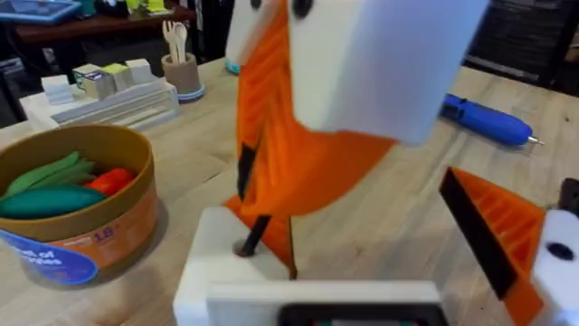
Operator: Guess how far the bucket is from the lens. Say it as you would aloud.
Robot: twenty-seven centimetres
